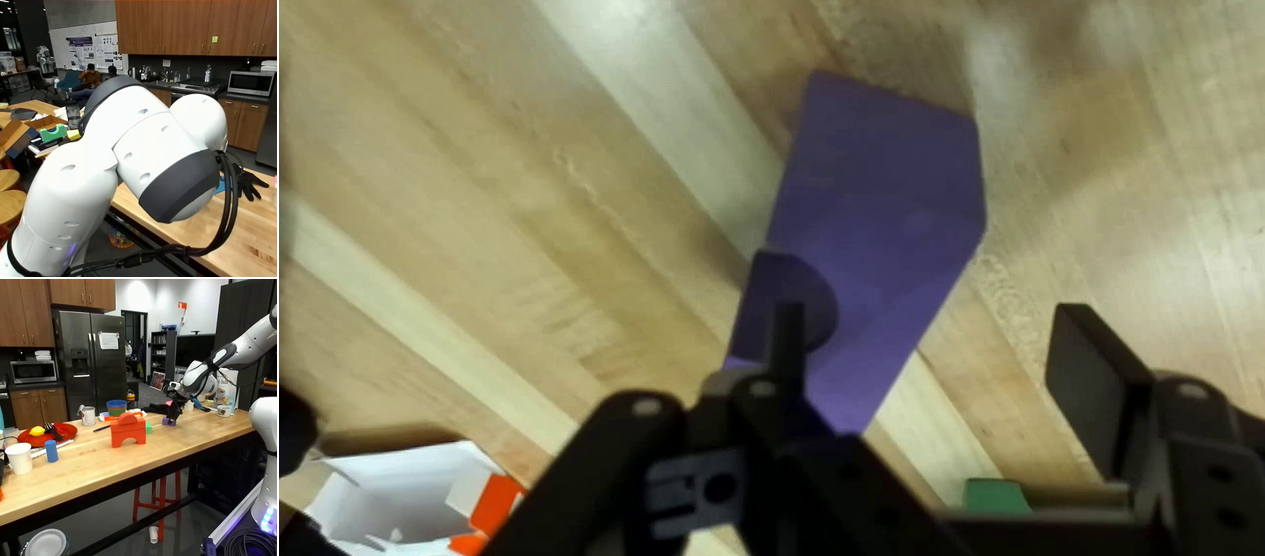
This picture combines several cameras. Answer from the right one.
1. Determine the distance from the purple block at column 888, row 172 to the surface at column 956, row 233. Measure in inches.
Roughly 0.7 in.
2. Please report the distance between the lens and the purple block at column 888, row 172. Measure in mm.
Roughly 130 mm from the viewpoint.
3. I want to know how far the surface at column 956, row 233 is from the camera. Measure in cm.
12.7 cm, roughly.
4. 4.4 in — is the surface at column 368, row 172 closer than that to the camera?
no
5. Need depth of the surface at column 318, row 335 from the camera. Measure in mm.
261 mm or so.
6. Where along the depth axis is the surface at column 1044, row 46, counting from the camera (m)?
0.141 m from the camera.
